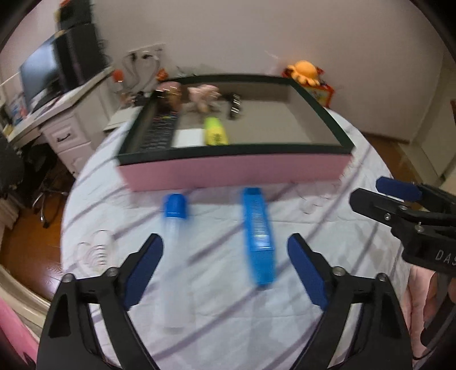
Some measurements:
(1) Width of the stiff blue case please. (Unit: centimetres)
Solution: Just about 2.6 centimetres.
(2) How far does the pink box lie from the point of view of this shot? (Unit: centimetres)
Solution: Looks like 18.6 centimetres.
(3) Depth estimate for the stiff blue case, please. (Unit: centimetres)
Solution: Roughly 15.4 centimetres from the viewpoint.
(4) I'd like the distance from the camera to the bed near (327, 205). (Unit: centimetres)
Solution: Estimated at 18.5 centimetres.
